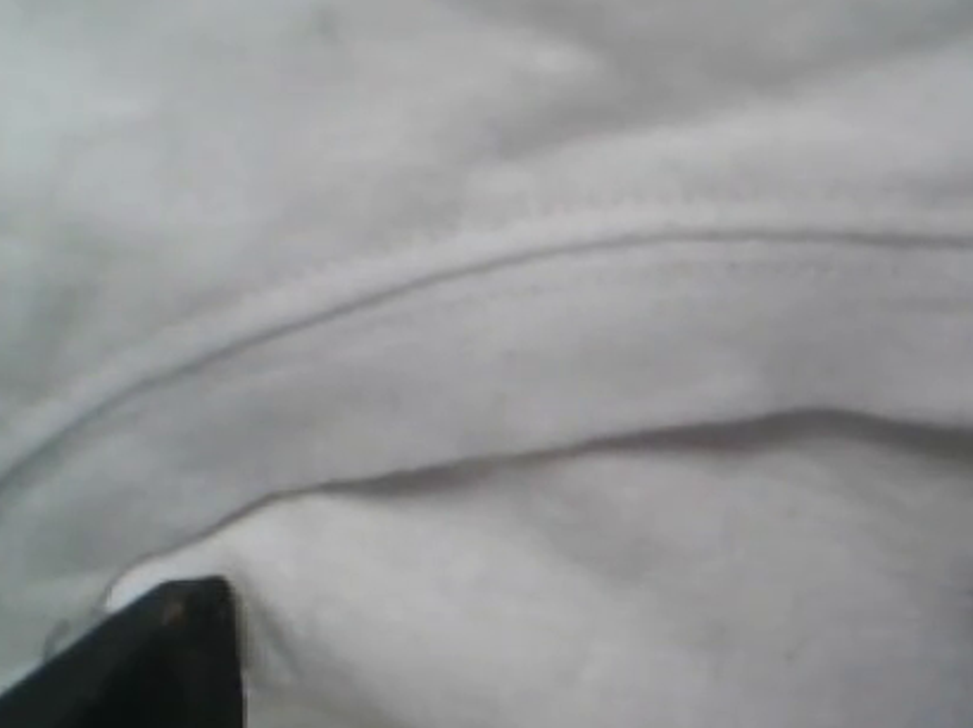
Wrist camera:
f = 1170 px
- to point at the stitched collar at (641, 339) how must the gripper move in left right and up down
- right: 1 mm, up: 35 mm
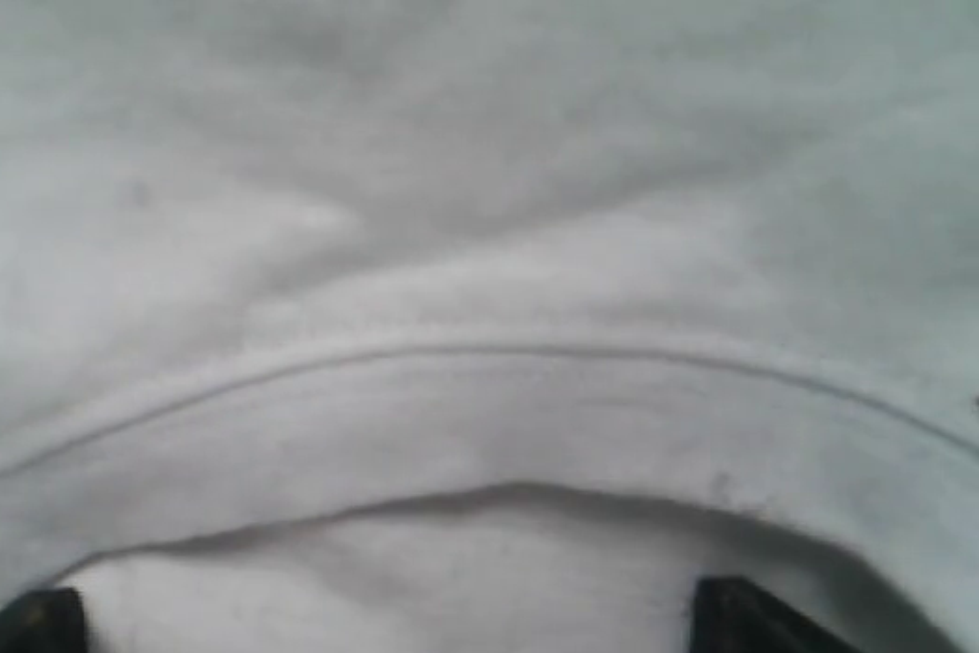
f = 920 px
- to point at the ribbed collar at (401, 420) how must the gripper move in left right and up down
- right: 1 mm, up: 33 mm
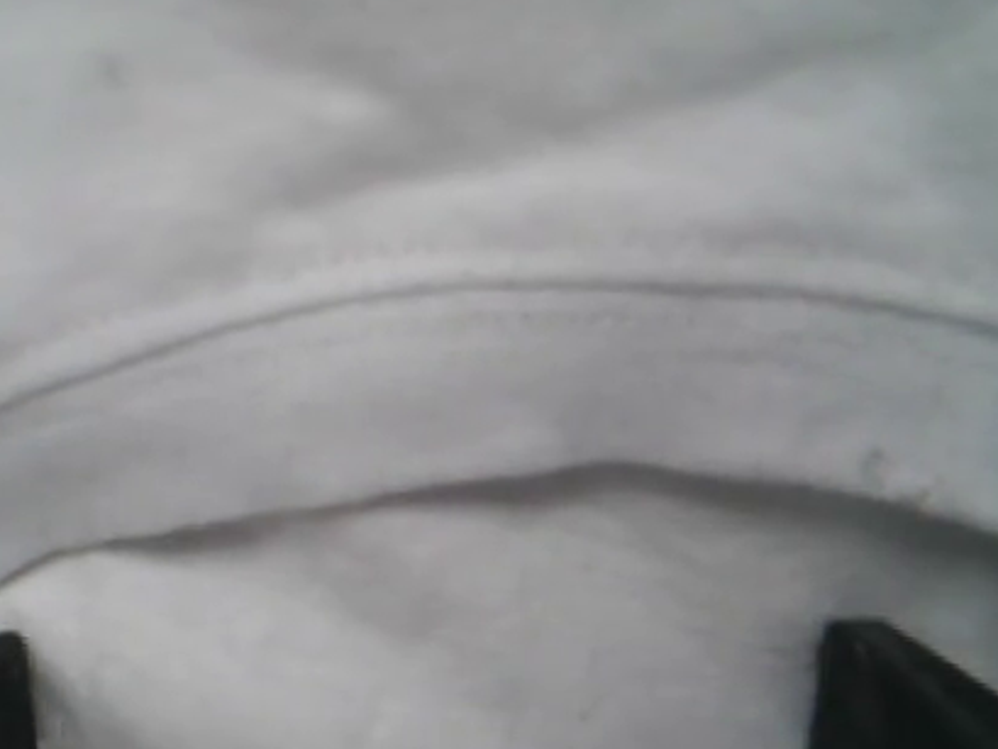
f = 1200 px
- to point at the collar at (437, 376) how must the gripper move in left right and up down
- right: 1 mm, up: 36 mm
